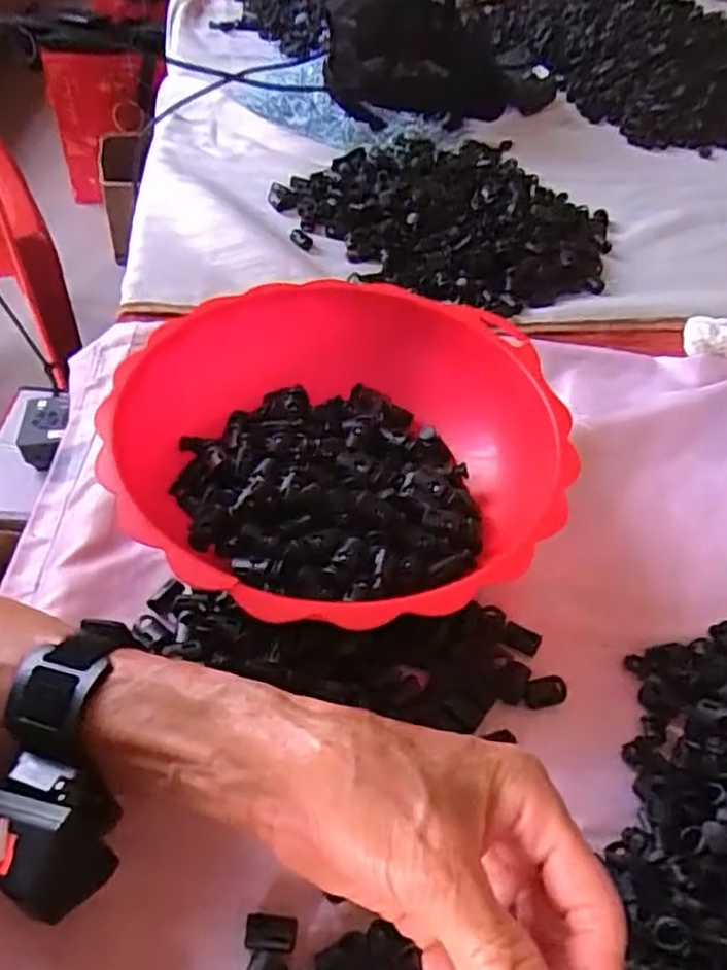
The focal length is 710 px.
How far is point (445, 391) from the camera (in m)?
0.369
